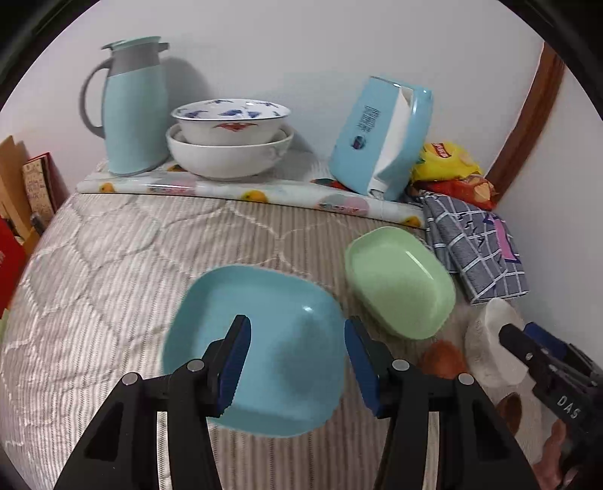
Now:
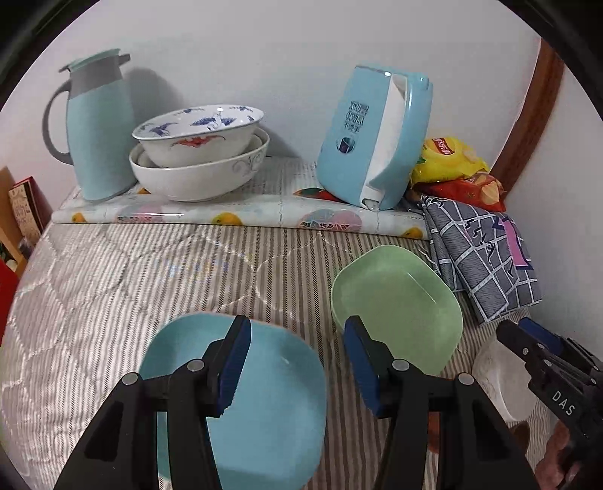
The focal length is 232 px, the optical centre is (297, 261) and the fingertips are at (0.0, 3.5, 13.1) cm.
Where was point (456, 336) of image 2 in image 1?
[449, 307]
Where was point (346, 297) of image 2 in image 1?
[356, 266]
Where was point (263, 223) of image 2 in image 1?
[285, 202]
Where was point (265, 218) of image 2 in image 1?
[288, 197]
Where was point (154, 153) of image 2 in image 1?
[191, 133]
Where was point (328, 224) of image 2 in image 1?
[340, 207]
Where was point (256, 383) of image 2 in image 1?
[280, 331]
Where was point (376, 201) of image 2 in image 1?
[381, 192]
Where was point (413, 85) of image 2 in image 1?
[418, 96]
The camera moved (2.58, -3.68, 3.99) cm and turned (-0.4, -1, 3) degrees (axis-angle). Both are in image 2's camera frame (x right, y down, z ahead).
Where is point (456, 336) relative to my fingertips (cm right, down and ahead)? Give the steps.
Same point in image 1: (449, 307)
Lens distortion: too large to triangulate
Depth ≈ 19.5 cm
Right of the camera ≈ 16.9 cm
Down from the camera ≈ 7.9 cm
Offset = (right, down, depth) − fingertips = (16.9, 7.9, 19.5) − (0.0, 3.5, 13.1) = (16.9, 4.4, 6.4) cm
Between the fingers? no
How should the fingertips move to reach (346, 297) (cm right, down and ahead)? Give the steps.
Same point in image 1: (356, 266)
Lens distortion: small
Without the rotation = (356, 266) rotated by (0.4, 1, -3) degrees = (360, 261)
Disparity in y = 261 − 297 = -36 px
Pixels from centre = 261 − 261 = 0 px
Depth = (focal length × move down − pixels from centre × move ahead) ÷ disparity = (232 × (-3.68) − 0 × 3.99) ÷ (-36) = (-853.76 − 0) ÷ (-36) = -853.76 ÷ (-36) = 23.7 cm
Right of the camera = (x − centre x) × depth ÷ focal length = (346 − 297) × 23.7 ÷ 232 = 5.0 cm
Down from the camera = (y − centre y) × depth ÷ focal length = (297 − 261) × 23.7 ÷ 232 = 3.7 cm
Offset = (right, down, depth) − fingertips = (5.0, 3.7, 23.7) − (0.0, 3.5, 13.1) = (5.0, 0.2, 10.6) cm
Between the fingers? no
